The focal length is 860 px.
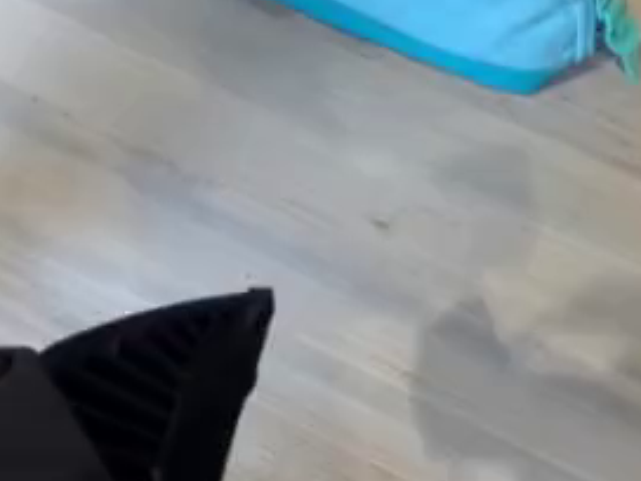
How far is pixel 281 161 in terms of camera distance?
45.6cm

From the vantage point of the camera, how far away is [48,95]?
49.3cm

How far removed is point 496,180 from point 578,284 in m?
0.066

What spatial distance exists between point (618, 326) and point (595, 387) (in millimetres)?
32

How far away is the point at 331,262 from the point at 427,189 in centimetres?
6.2

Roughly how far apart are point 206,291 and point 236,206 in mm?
47

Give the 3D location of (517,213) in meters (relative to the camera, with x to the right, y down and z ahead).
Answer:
(0.098, -0.014, 0.422)

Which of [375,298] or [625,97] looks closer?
[625,97]

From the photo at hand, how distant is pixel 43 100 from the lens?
493 millimetres

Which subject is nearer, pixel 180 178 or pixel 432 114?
pixel 432 114

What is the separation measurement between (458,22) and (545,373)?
174 mm

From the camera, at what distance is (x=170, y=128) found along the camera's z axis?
18.63 inches

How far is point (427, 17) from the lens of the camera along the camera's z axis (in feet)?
1.289

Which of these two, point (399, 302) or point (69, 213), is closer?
point (399, 302)

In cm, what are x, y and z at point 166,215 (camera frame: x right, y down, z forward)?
(-7.9, -1.3, 47.2)

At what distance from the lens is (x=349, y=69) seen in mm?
448

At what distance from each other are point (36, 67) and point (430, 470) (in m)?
0.301

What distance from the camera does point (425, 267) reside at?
43.3 cm

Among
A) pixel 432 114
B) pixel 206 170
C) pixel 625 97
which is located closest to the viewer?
pixel 625 97

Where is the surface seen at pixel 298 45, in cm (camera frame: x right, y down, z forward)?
(-1.1, -10.1, 45.6)

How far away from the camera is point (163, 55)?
1.560ft

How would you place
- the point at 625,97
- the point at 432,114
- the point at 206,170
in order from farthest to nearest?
the point at 206,170 → the point at 432,114 → the point at 625,97

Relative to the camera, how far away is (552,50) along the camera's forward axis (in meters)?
0.380
